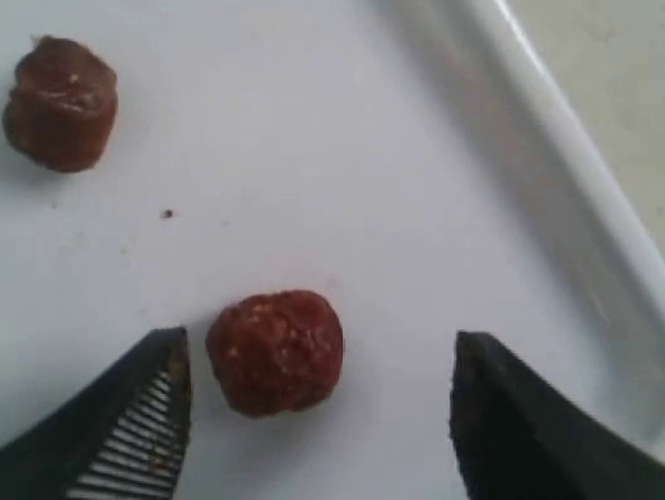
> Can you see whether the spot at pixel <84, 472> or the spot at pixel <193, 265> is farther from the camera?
The spot at pixel <193, 265>.
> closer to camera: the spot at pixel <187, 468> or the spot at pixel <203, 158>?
The spot at pixel <203, 158>.
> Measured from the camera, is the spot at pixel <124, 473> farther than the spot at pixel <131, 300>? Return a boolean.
False
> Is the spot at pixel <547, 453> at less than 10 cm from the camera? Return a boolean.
True
